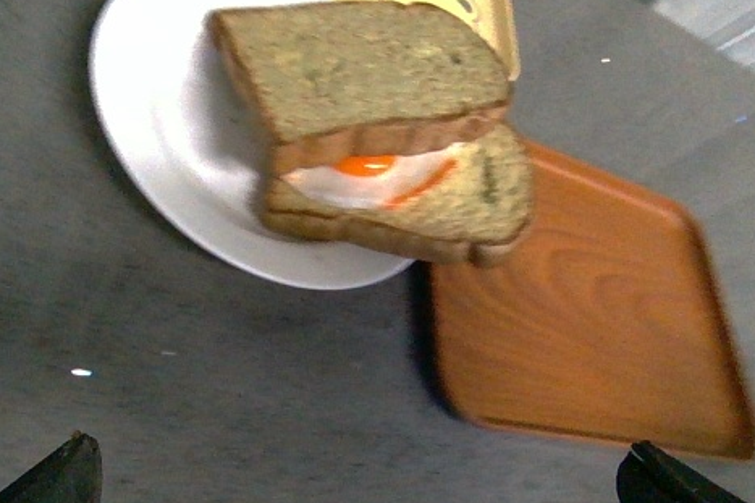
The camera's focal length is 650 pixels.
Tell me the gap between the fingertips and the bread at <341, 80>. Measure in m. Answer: 0.259 metres
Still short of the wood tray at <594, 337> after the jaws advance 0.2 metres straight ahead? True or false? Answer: true
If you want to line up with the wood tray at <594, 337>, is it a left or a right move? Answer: right
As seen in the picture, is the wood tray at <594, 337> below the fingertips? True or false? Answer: false
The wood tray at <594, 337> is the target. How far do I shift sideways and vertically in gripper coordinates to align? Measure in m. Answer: 0.194 metres to the right; 0.157 metres down
